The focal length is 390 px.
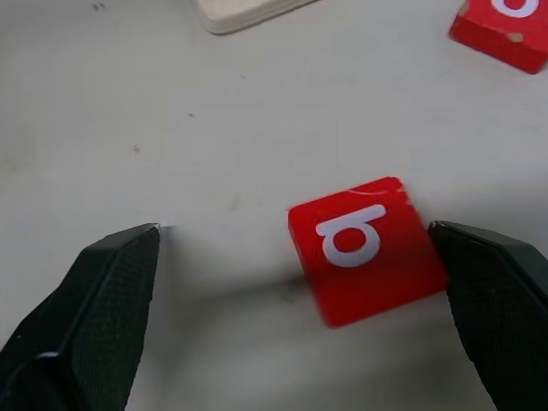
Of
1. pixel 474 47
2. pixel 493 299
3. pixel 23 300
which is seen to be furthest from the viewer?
pixel 474 47

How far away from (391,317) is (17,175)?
109 millimetres

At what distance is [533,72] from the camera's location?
0.117 m

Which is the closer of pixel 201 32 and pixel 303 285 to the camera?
pixel 303 285

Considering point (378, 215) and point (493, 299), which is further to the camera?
point (378, 215)

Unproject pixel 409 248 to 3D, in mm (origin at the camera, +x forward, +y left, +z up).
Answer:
(97, -33, -10)

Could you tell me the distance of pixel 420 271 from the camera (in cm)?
9.5

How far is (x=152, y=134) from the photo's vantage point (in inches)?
4.49

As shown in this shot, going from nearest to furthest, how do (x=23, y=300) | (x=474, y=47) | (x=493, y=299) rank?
(x=493, y=299), (x=23, y=300), (x=474, y=47)

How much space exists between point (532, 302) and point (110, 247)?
2.95 inches

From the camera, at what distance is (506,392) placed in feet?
0.241

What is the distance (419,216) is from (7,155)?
11.9 centimetres

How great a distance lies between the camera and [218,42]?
0.407ft

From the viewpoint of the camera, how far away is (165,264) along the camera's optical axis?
10.2 centimetres

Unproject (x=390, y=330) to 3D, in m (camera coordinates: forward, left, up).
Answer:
(0.094, -0.027, -0.030)

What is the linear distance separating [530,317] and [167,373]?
0.245 feet

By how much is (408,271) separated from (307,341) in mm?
29

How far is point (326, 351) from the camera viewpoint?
0.093 meters

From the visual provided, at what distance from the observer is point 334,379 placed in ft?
0.298

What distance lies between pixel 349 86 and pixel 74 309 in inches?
3.73

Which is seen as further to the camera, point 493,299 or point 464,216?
point 464,216

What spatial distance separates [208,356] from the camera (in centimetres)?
9.4

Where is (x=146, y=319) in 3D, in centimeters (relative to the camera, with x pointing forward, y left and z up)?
(8.7, 2.8, -2.6)
